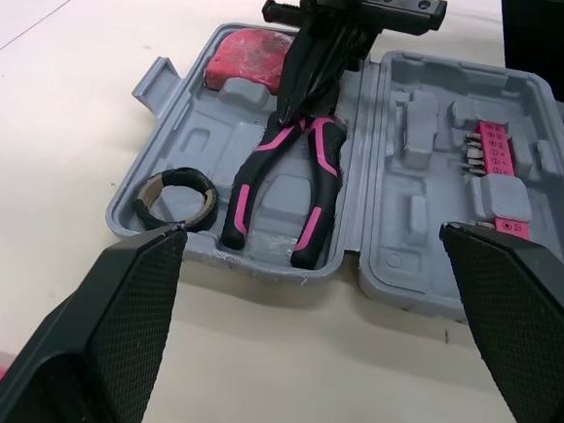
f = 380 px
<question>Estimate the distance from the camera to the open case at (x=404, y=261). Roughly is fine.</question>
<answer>about 19 cm</answer>
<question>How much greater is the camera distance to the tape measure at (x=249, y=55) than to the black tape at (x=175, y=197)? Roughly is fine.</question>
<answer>about 6 cm</answer>
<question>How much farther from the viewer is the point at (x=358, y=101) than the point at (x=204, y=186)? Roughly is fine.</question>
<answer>about 4 cm</answer>
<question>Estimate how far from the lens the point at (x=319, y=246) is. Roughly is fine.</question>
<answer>about 19 cm</answer>
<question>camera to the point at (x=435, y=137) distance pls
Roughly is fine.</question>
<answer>about 25 cm</answer>
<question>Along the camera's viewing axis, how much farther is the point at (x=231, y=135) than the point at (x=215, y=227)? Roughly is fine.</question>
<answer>about 4 cm</answer>
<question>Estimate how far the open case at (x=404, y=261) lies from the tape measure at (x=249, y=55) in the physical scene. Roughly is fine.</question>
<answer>about 18 cm</answer>
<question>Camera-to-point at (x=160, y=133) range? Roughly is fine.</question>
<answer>about 23 cm</answer>
